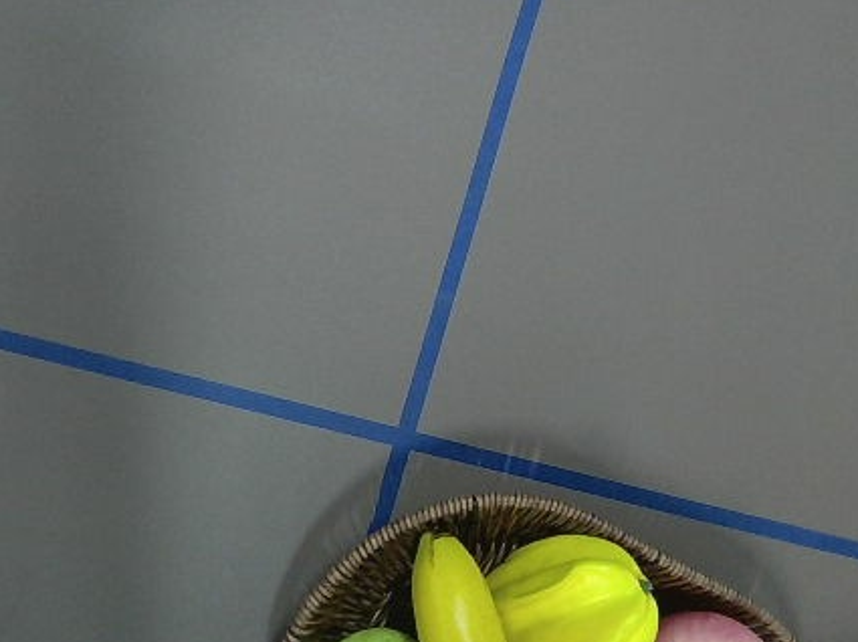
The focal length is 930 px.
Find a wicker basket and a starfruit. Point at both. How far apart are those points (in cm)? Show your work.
Wicker basket: pixel (364, 592), depth ≈ 47.8 cm
Starfruit: pixel (570, 592), depth ≈ 44.0 cm
Gap in the image plane ≈ 9.9 cm
Depth gap = 47.8 - 44.0 = 3.8 cm
Total distance = sqrt(gap in the image plane^2 + depth gap^2) = sqrt(9.9^2 + 3.8^2) = 10.6 cm
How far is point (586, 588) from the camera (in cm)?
44.0
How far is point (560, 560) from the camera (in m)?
0.456
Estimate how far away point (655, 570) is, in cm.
48.1
